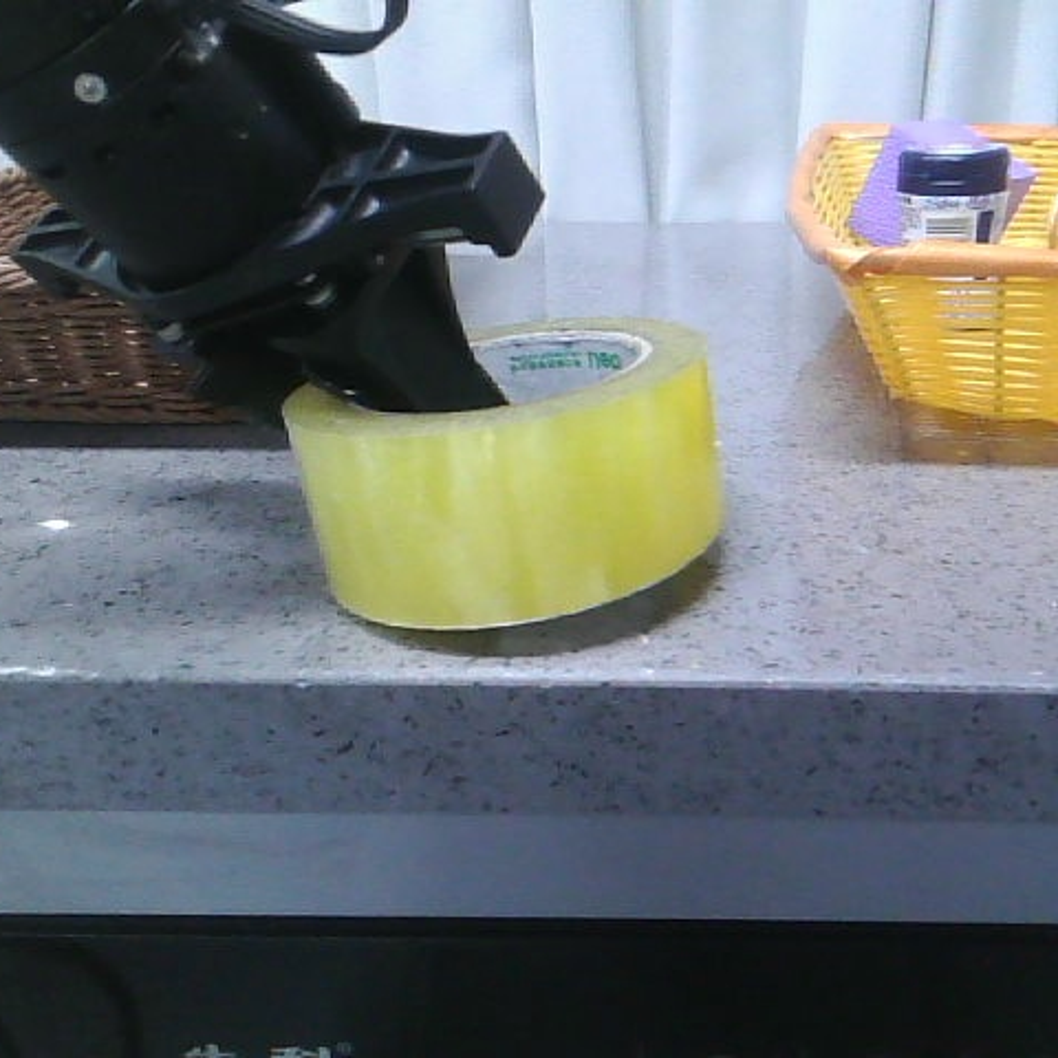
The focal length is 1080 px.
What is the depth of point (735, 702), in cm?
25.2
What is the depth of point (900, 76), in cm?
78.7
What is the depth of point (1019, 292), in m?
0.337
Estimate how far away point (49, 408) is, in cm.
39.9
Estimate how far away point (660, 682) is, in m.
0.252
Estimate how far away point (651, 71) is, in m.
0.837
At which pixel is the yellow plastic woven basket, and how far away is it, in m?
(1034, 331), 0.347 m
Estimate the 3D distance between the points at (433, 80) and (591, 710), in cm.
67.9
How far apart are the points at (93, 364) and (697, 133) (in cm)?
53.5
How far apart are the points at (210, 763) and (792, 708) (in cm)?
14.1
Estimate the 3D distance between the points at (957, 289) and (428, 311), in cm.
16.1
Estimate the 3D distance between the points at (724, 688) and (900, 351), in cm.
15.9
